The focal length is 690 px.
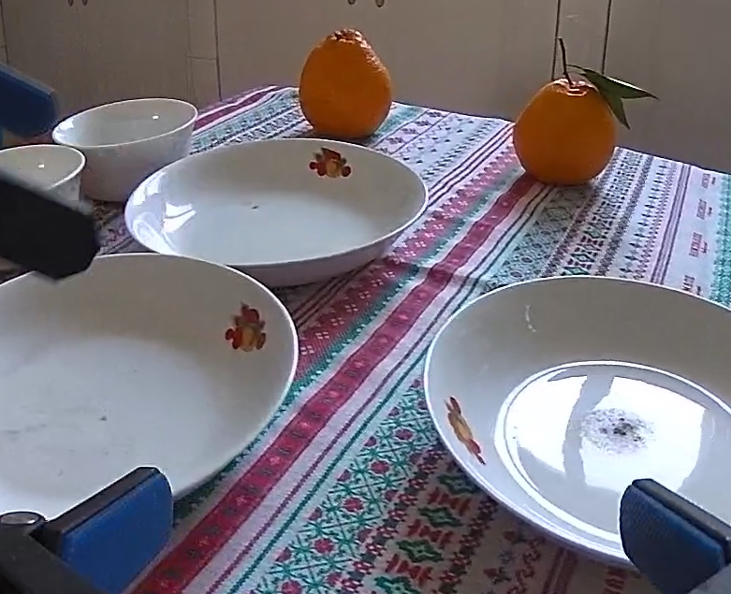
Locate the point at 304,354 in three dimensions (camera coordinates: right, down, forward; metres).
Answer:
(-0.029, 0.027, 0.328)

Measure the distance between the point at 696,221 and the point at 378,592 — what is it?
0.38 meters

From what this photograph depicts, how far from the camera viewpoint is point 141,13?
1.50 meters

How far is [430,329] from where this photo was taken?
0.35 m

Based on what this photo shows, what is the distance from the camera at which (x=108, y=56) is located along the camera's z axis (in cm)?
161.7

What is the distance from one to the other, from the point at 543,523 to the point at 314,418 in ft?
0.39

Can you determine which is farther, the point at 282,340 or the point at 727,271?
the point at 727,271

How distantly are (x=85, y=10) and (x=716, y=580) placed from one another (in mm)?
1863

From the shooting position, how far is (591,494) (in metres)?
0.24

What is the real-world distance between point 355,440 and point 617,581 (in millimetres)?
118

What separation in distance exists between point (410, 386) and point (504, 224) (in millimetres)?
181

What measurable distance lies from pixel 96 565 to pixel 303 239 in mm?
344

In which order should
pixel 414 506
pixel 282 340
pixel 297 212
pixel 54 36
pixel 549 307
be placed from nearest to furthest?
pixel 414 506 → pixel 282 340 → pixel 549 307 → pixel 297 212 → pixel 54 36

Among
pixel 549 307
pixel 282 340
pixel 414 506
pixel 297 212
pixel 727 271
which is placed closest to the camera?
pixel 414 506

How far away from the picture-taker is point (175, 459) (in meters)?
0.26

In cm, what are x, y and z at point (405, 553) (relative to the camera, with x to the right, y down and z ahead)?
(1.3, 8.8, 23.0)

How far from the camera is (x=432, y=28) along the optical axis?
3.951ft

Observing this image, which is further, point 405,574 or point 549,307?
point 549,307

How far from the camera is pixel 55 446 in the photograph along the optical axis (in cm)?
26.3

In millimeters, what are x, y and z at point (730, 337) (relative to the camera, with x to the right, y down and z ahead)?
(170, 18, 295)

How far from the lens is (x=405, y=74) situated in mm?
1277

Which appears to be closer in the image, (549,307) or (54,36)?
(549,307)

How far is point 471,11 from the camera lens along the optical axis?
1.16 metres
